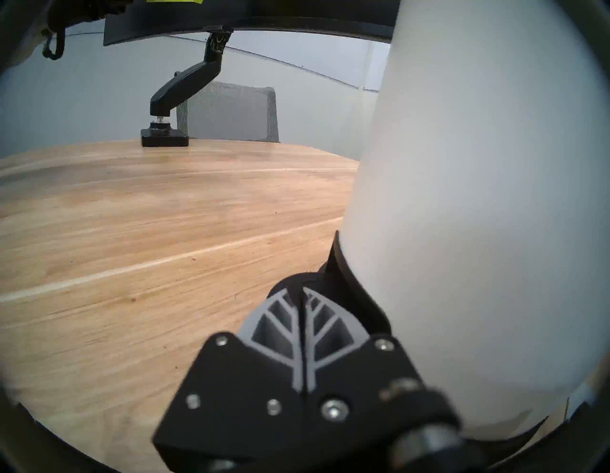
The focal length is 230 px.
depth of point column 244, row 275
approximately 6.3 inches
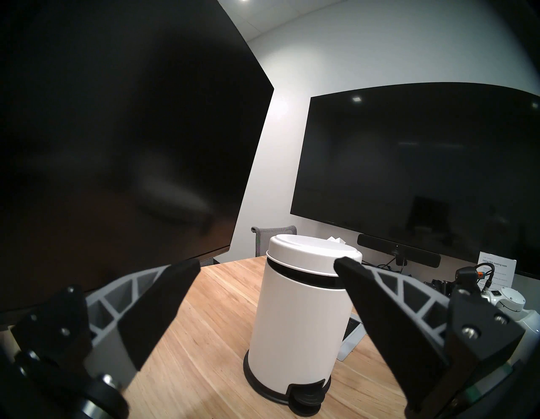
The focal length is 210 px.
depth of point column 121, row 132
approximately 6.5 inches
